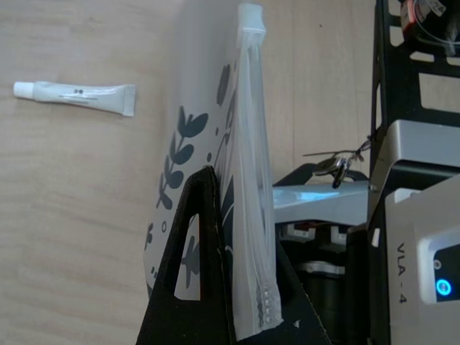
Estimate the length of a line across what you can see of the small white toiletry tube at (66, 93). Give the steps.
Actual size ≈ 7.6 cm
Edges: (13, 88), (135, 101)
Size in pixels = √((135 - 13)² + (101 - 88)²) = 123 px
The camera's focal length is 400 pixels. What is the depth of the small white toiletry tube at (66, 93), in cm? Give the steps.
Depth = focal length × actual size / size in pixels = 400 × 7.6 / 123 = 24.7 cm
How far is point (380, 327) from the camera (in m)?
0.42
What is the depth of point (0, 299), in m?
0.21
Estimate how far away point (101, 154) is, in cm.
24.5
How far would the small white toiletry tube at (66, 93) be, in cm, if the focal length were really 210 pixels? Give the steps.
Depth = focal length × actual size / size in pixels = 210 × 7.6 / 123 = 13.0 cm
